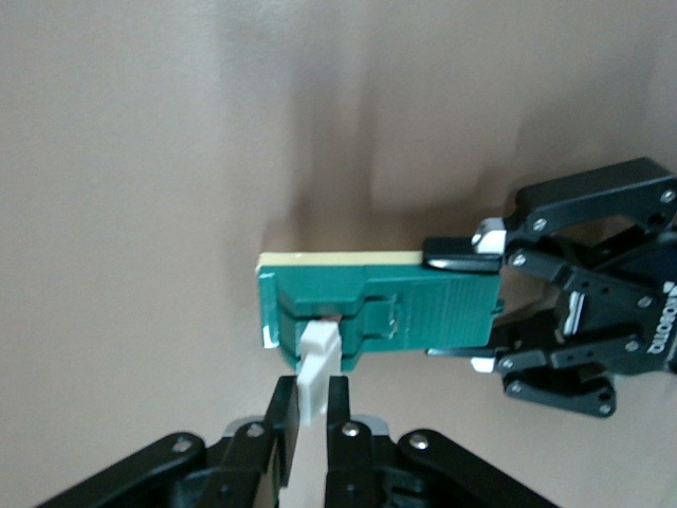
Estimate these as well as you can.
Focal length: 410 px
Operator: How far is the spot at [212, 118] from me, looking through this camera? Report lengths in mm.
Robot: 186mm
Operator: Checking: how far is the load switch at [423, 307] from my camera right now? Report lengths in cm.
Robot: 20.1cm
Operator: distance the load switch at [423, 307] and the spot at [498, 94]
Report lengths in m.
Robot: 0.106m
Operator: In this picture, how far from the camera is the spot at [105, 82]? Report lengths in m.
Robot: 0.177m
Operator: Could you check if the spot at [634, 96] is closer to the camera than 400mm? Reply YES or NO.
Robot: YES
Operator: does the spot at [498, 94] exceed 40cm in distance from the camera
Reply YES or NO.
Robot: NO
